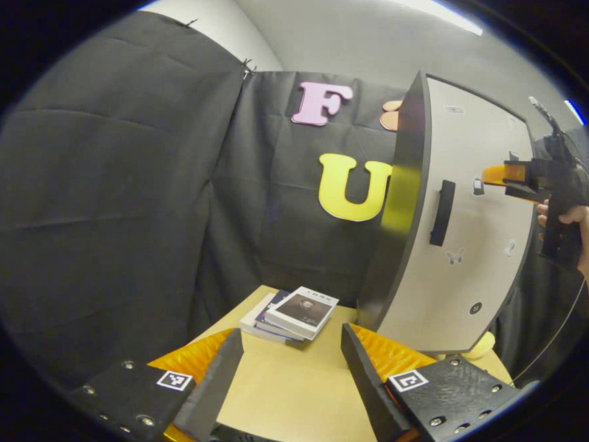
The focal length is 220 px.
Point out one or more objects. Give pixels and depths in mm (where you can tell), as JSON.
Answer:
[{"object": "wooden table", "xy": [293, 407]}, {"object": "cabinet", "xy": [467, 254], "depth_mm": 368}, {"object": "dark vertical handle", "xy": [442, 204], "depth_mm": 349}]

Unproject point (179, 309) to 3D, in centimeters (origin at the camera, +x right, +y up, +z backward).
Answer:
(-54.2, -46.8, -82.0)

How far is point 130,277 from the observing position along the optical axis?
1.958ft

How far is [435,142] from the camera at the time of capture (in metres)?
0.364

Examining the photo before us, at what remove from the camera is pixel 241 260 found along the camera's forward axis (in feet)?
3.168

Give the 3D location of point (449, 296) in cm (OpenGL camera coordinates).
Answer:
(37.8, -20.1, -38.3)

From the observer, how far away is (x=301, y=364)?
0.488 m

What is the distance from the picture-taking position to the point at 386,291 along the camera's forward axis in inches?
17.40

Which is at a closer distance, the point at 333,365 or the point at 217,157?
the point at 333,365

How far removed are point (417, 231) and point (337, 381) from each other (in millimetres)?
501

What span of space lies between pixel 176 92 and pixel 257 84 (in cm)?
52.9

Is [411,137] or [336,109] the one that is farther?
[336,109]

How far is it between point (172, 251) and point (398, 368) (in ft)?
2.979

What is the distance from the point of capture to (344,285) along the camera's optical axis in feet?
3.020

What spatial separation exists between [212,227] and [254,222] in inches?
8.03

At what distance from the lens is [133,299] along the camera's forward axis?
604 mm

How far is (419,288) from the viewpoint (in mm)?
398

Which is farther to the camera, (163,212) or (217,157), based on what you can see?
(217,157)
